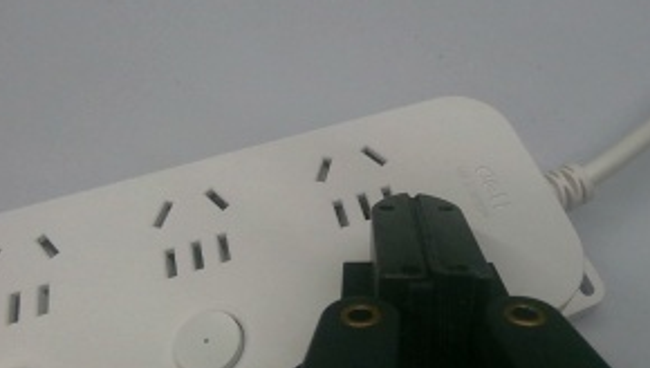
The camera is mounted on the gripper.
I want to know how far the power strip seen at x=223, y=274 is from the spot at x=487, y=99. I need it in cm.

Close to 12.3 centimeters.

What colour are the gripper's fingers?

The gripper's fingers are black.

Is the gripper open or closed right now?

It looks closed.

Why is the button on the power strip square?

It's actually round.

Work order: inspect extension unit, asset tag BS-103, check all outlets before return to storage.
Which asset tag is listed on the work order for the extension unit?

The asset tag listed is BS-103.

depth of the spot at x=469, y=366
I need it in cm.

That's 7.5 centimeters.

So how far away from us is the power strip seen at x=223, y=274 in this picture? I need it in cm.

12.1 centimeters from the camera.

